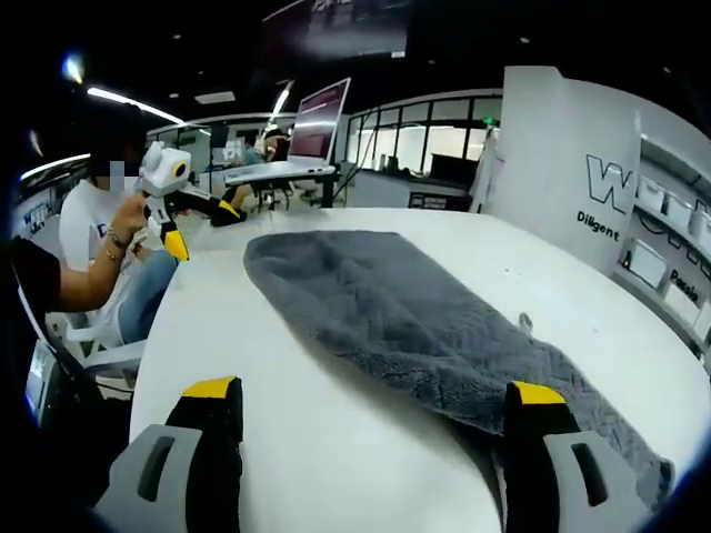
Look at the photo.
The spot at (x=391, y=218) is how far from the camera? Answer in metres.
0.662
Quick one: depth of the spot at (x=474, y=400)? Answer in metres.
0.121
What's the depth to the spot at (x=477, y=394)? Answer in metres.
0.123
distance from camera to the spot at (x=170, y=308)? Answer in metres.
0.211
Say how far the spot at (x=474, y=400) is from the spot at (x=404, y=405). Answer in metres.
0.059
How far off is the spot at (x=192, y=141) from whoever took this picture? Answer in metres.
3.917
